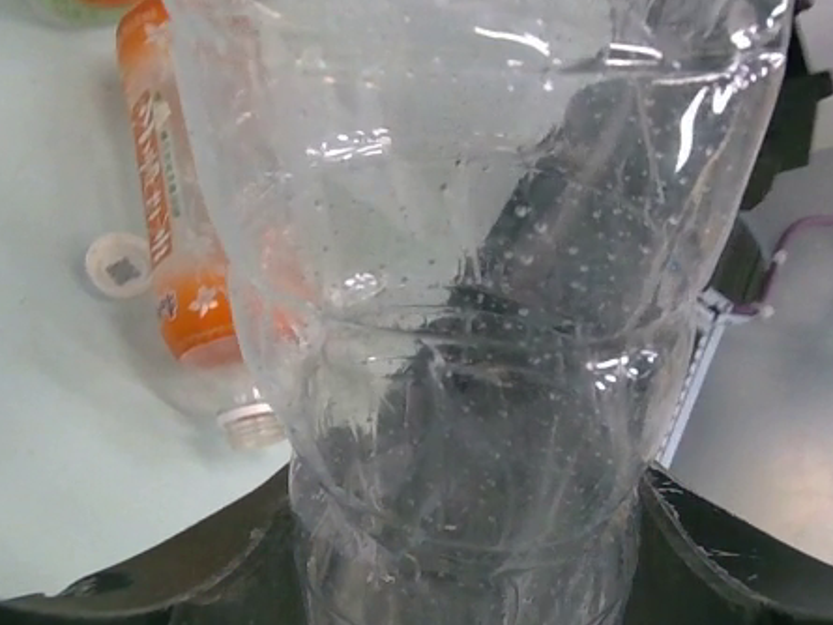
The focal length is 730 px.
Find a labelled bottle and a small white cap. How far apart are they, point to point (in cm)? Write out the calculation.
Labelled bottle: at (189, 270), depth: about 30.9 cm
Small white cap: at (118, 257), depth: about 35.4 cm
Difference across the image: about 5.4 cm
Depth difference = 35.4 - 30.9 = 4.5 cm
Straight-line distance = sqrt(difference across the image^2 + depth difference^2) = sqrt(5.4^2 + 4.5^2) = 7.0 cm
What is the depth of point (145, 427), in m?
0.336
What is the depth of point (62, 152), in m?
0.362
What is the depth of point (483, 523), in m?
0.077
